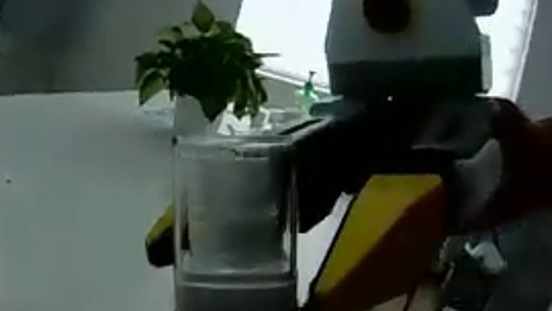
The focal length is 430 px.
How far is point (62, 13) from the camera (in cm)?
314.8
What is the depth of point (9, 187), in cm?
65.4
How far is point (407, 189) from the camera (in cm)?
10.4
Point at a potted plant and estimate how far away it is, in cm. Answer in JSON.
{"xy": [203, 62], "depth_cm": 114.5}
